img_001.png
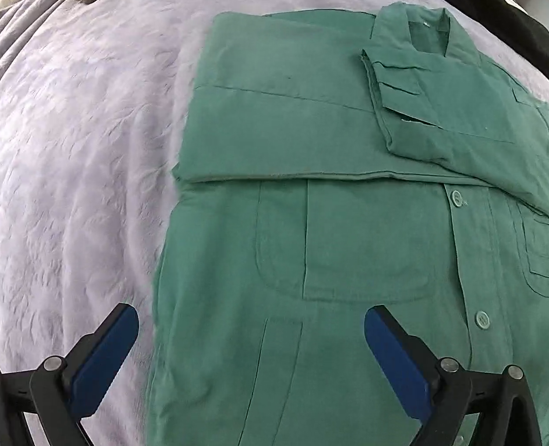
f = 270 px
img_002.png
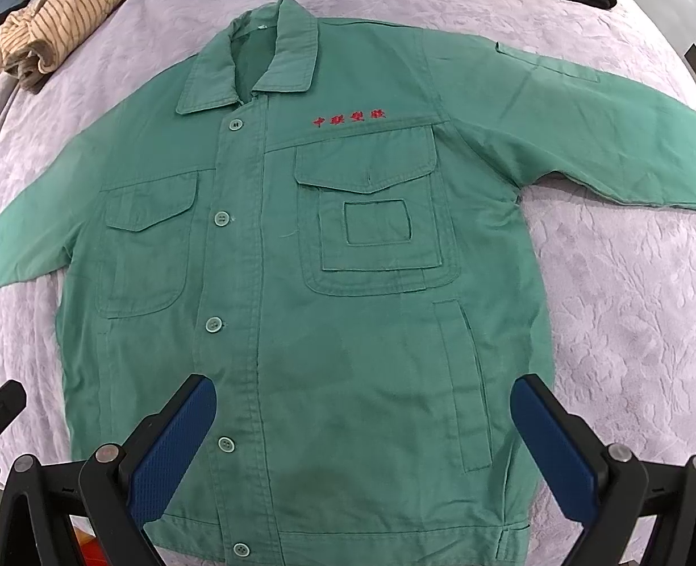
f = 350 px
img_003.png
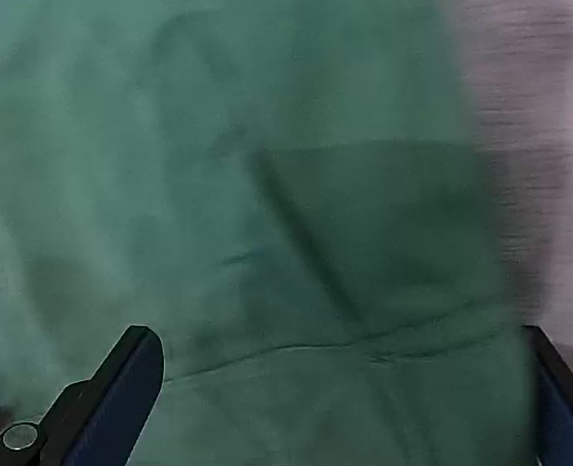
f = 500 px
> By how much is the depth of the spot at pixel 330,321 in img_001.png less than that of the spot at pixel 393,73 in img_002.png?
16.0 cm
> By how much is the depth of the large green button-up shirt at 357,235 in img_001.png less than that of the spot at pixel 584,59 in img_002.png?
11.3 cm
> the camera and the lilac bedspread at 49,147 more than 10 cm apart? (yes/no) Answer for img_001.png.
yes
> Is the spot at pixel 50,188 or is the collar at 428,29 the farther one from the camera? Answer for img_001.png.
the collar at 428,29
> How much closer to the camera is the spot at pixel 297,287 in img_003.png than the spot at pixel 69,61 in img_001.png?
14.2 cm
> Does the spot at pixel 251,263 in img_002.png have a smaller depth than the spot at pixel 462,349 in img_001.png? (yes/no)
no
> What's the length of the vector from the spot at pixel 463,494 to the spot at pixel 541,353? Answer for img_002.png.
13.0 cm
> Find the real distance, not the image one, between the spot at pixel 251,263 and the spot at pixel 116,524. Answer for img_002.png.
28.1 cm
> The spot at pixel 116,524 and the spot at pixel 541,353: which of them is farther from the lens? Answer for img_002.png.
the spot at pixel 541,353
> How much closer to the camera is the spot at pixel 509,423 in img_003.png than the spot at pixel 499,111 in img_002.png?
20.4 cm
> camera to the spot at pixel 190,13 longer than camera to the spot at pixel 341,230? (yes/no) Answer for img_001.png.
yes
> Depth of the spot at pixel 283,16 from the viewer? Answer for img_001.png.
25.9 cm
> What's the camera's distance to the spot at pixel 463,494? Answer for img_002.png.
22.9 cm
